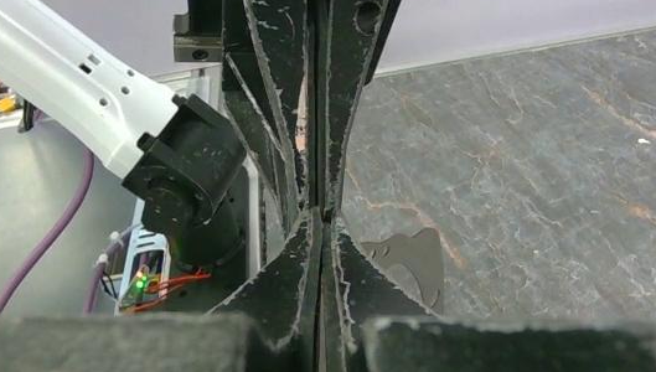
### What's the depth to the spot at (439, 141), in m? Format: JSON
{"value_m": 0.559}

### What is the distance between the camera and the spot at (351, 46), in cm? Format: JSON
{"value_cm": 15.3}

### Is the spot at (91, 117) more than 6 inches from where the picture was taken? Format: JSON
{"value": true}

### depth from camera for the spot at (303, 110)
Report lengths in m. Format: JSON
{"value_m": 0.155}

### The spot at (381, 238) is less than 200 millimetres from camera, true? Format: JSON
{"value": false}

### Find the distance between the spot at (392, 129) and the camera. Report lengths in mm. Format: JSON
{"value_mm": 583}

